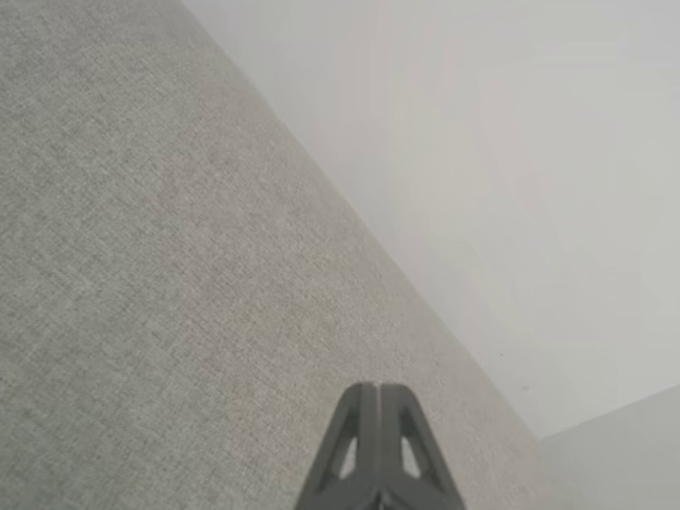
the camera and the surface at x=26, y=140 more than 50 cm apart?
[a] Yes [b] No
b
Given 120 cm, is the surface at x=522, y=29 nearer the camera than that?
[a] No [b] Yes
b
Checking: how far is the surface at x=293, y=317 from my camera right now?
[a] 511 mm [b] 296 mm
b
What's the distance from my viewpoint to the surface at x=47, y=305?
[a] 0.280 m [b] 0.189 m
b
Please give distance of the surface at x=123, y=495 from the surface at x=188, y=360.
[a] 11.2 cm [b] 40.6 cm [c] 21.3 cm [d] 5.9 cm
d
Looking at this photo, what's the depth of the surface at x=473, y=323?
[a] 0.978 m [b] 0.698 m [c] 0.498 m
b
